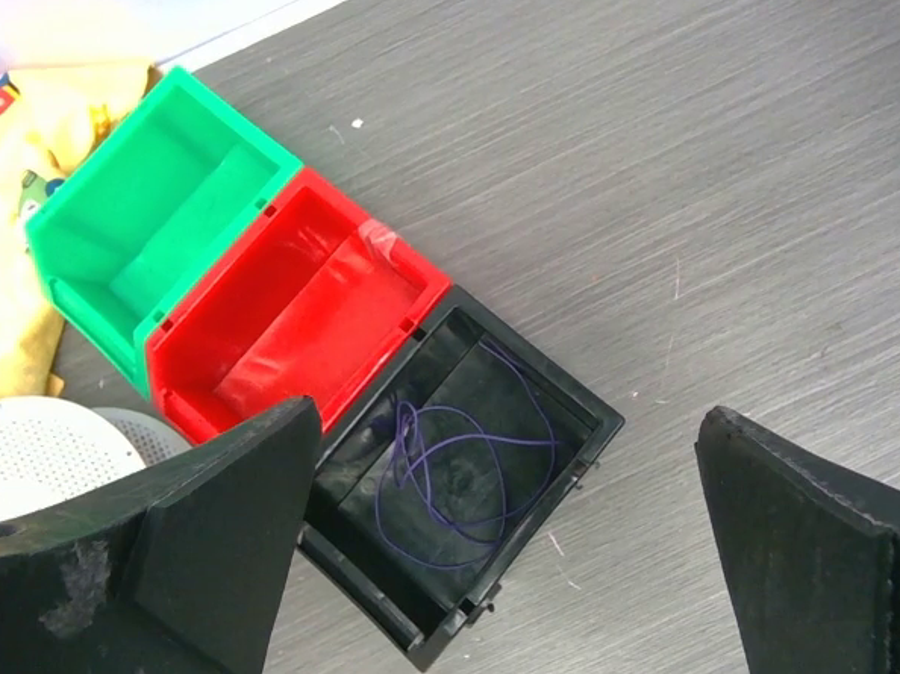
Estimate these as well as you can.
The TCP must translate sideways to align with the red bin located at (309, 312), by 0.140 metres to the left.
Seen from the wrist camera, the black bin located at (596, 421) is offset from the fingertips by 0.044 metres to the right.
Along the gripper's pointing direction, the black bin located at (596, 421) lies ahead of the fingertips by 0.105 metres.
